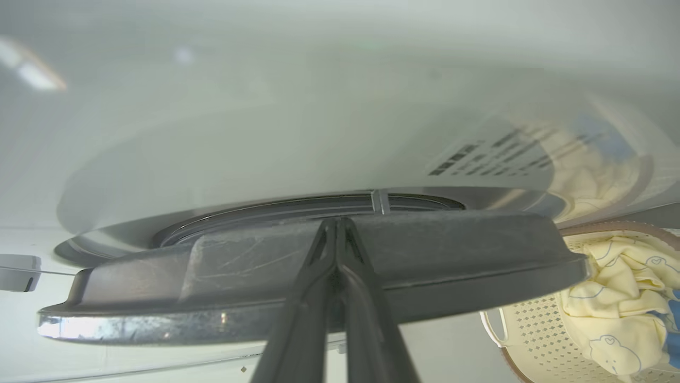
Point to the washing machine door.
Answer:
(451, 250)

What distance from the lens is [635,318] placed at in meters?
0.299

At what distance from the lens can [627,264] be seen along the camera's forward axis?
1.146 feet
